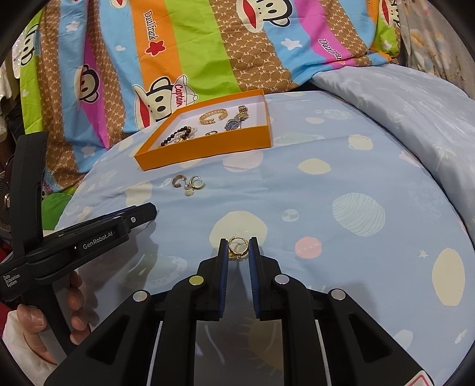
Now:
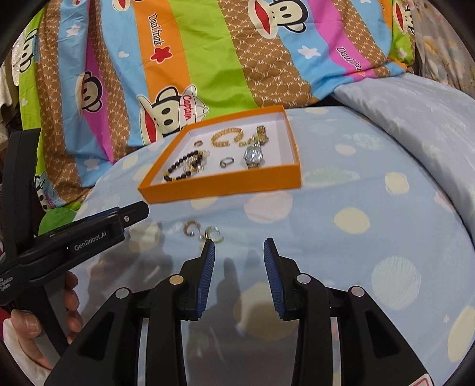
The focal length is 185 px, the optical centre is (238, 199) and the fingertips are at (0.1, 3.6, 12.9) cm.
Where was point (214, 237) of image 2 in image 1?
[197, 184]
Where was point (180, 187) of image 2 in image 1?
[170, 151]
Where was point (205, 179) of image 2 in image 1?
[192, 141]
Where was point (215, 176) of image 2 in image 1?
[200, 138]
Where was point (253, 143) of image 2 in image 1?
[235, 118]
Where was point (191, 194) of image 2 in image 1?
[180, 157]
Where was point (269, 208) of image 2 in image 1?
[243, 161]
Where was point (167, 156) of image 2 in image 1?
[160, 133]
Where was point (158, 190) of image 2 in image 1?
[152, 155]
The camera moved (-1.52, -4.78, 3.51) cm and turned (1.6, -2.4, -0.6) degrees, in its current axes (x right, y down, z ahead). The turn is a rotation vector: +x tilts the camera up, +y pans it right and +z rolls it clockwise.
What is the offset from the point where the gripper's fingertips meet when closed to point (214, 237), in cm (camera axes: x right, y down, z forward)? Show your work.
In image 1: (197, 184)
Lens distortion: small
With the camera's turn undone = (197, 184) rotated by (-1.6, 2.4, 0.6) degrees = (205, 189)
Shift in y = 189 - 237 = -48 px
Pixels from centre = 189 - 199 = -10 px
Depth = (focal length * move down - pixels from centre * move ahead) / shift = (185 * (-4.78) - (-10) * 3.51) / (-48) = (-884.3 - (-35.1)) / (-48) = -849.2 / (-48) = 17.7 cm
Right of the camera = (x - centre x) * depth / focal length = (214 - 238) * 17.7 / 185 = -2.3 cm
Down from the camera = (y - centre y) * depth / focal length = (237 - 199) * 17.7 / 185 = 3.6 cm
Offset = (right, down, depth) - fingertips = (-2.3, 3.6, 17.7) - (0.1, 3.6, 12.9) = (-2.4, 0.0, 4.8) cm
Between the fingers? no
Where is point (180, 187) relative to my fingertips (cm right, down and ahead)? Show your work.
In image 1: (170, 151)
Lens distortion: too large to triangulate
Estimated depth: about 21.2 cm
Right of the camera: about -6.9 cm
Down from the camera: about -1.4 cm
Offset = (right, down, depth) - fingertips = (-6.9, -1.4, 21.2) - (0.1, 3.6, 12.9) = (-7.0, -5.0, 8.3) cm
Between the fingers? no
